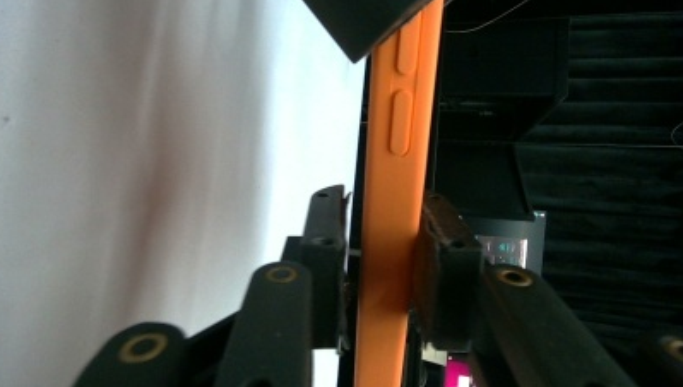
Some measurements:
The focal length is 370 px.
Operator: Tell me the distance from the viewpoint to the surface at (375, 166).
Robot: 79 millimeters
Operator: The surface at (500, 55) is less than 2900 millimeters from camera, true? Return a boolean.
Robot: true
Operator: does the surface at (247, 254) exceed 96 millimeters in distance from the camera
Return a boolean.
Robot: true
